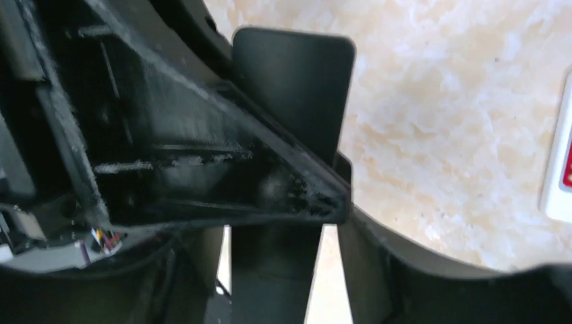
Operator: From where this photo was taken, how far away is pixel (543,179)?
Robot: 266 millimeters
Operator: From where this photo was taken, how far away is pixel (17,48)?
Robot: 73 millimeters
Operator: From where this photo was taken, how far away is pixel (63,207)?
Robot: 90 millimeters
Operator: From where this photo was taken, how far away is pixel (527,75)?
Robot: 263 millimeters
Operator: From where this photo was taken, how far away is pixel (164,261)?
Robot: 74 millimeters
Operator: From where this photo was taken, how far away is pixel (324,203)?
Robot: 92 millimeters
